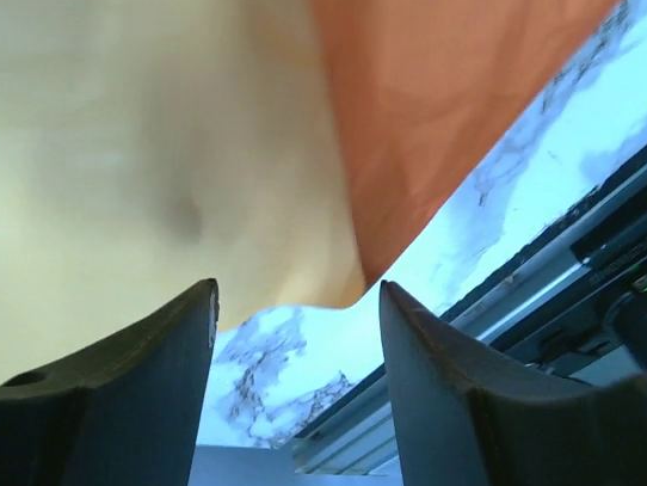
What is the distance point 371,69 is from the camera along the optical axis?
130 mm

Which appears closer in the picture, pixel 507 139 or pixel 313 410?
pixel 507 139

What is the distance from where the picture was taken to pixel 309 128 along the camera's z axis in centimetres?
14.2

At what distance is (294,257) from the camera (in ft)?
0.61

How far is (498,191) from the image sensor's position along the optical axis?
0.17m

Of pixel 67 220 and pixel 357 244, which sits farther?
pixel 357 244

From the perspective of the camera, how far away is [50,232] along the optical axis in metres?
0.16

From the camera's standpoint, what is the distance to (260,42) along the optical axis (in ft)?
0.39

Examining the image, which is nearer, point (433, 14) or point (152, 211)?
point (433, 14)

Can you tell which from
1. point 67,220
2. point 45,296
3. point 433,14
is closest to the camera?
point 433,14

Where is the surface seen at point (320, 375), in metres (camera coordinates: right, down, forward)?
(-0.002, 0.075, 0.267)

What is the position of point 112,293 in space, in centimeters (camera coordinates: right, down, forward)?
(-8.4, 2.0, 18.5)

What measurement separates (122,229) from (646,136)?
188mm

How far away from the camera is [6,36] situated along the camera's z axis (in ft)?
0.36

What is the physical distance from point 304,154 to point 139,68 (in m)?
0.05

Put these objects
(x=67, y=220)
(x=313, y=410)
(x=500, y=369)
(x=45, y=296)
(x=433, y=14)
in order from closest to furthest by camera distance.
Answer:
(x=500, y=369)
(x=433, y=14)
(x=67, y=220)
(x=45, y=296)
(x=313, y=410)

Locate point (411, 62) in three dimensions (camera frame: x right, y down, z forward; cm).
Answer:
(2.5, -5.1, 13.0)

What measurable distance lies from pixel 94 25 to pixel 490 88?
0.11m

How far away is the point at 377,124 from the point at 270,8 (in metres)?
0.05

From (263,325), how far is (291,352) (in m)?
0.03

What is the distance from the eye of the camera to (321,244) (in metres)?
0.18

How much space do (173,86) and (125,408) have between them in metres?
0.09

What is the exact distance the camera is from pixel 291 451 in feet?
1.28
